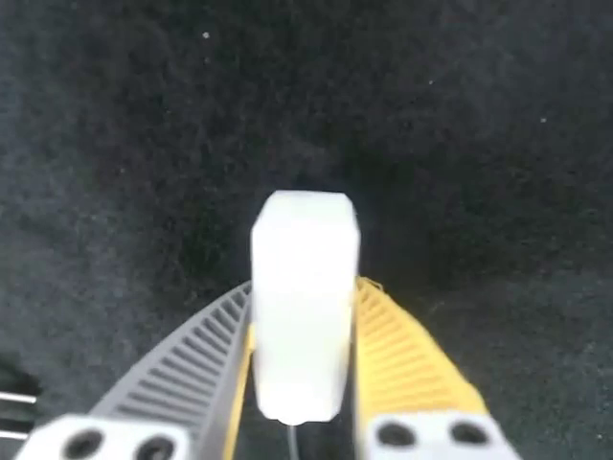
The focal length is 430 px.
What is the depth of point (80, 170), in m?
0.11
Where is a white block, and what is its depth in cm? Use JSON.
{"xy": [305, 317], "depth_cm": 10.2}
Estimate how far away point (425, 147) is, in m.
0.10
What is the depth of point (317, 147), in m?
0.11
